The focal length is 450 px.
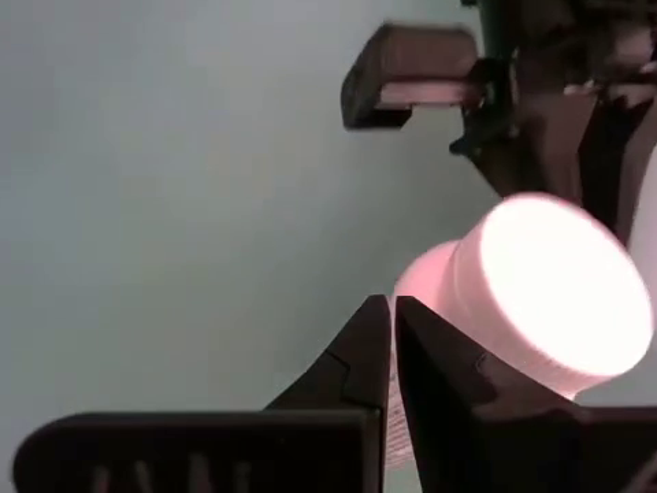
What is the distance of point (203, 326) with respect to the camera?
21.3 cm

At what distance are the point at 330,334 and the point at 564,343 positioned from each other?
14.0 centimetres

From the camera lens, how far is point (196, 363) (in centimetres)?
20.4

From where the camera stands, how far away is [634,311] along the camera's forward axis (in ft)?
0.360

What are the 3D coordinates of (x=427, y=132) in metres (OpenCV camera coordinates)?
(0.073, -0.084, 0.325)

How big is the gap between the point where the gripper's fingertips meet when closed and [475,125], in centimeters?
10.9

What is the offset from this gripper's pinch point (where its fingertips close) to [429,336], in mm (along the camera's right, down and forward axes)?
(1, -2, -26)

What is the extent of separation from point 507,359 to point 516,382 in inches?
1.48

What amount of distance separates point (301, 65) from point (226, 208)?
0.142 m

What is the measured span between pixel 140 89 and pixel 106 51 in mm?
38

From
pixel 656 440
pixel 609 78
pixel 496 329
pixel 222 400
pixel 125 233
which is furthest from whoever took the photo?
pixel 125 233

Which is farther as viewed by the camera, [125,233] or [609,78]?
[125,233]

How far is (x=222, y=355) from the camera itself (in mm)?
208

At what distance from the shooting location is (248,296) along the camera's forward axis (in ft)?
0.741

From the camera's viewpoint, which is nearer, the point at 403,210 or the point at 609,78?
the point at 609,78

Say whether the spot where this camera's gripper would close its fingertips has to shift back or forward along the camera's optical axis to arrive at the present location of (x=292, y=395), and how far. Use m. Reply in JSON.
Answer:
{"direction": "back", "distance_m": 0.045}

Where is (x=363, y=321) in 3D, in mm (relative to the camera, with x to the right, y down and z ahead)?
(7, 15, 90)

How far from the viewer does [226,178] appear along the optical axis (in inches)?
10.23

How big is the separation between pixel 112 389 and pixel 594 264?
0.186 meters

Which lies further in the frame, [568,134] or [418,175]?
[418,175]

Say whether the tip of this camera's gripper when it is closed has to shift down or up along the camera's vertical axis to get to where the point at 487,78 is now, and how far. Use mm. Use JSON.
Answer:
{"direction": "up", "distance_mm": 83}

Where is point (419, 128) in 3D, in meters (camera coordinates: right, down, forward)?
(0.067, -0.087, 0.326)

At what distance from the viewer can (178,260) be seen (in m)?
0.227

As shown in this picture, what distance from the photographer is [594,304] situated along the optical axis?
0.108 meters

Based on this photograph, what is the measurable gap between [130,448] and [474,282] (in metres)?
0.085

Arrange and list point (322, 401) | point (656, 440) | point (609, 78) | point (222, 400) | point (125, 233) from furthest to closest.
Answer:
1. point (125, 233)
2. point (222, 400)
3. point (609, 78)
4. point (322, 401)
5. point (656, 440)

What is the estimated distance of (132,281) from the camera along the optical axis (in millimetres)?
216
